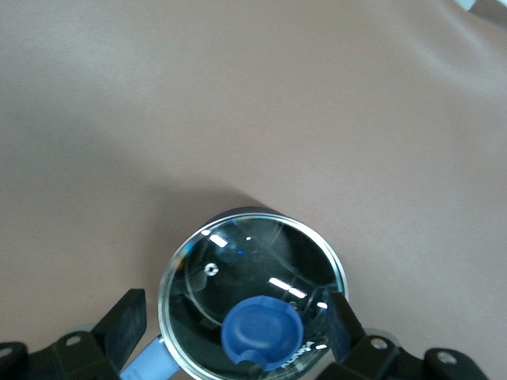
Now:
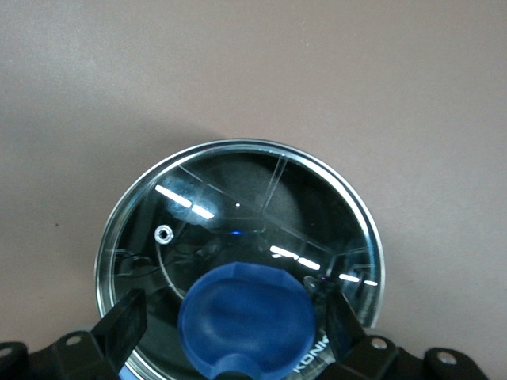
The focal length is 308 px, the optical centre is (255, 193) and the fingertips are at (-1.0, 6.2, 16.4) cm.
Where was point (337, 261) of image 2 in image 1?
[317, 292]
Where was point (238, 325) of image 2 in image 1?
[256, 332]
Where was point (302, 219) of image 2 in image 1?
[294, 257]
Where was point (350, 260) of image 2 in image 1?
[326, 292]
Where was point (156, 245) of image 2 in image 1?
[204, 275]
